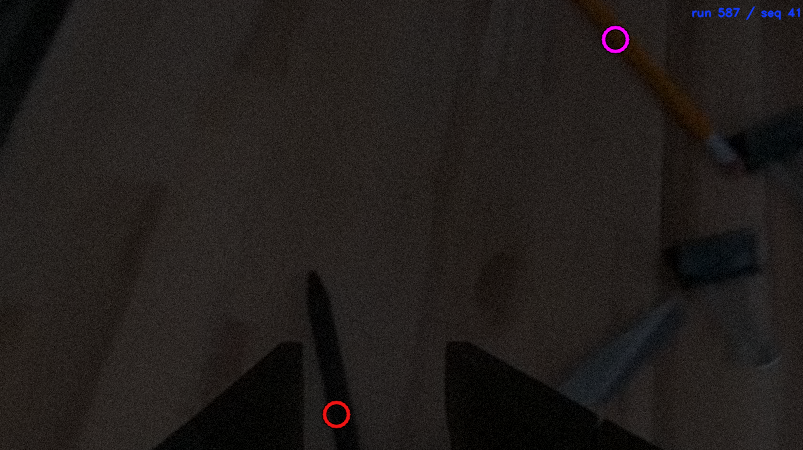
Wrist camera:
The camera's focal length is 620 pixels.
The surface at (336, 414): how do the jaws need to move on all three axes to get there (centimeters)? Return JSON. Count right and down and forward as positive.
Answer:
{"right_cm": -0.6, "down_cm": 8.5, "forward_cm": 10.7}
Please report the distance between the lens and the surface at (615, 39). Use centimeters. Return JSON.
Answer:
{"value_cm": 30.2}
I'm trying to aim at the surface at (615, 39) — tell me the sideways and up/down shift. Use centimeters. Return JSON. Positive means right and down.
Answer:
{"right_cm": 13.1, "down_cm": -5.0}
